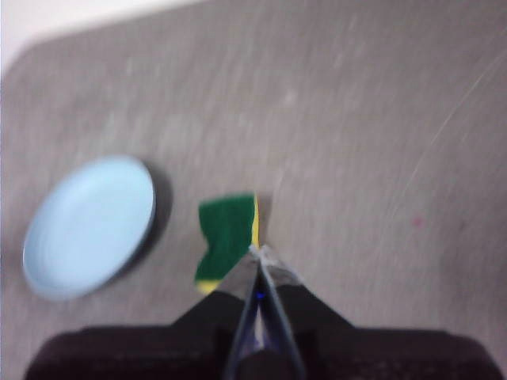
| lateral correction for the plate at column 89, row 226 | Left |
| the sponge at column 228, row 238 offset left or right of the fingertips | 0.032 meters to the left |
| forward distance from the fingertips along the tool axis to the sponge at column 228, row 238 | 0.209 meters |
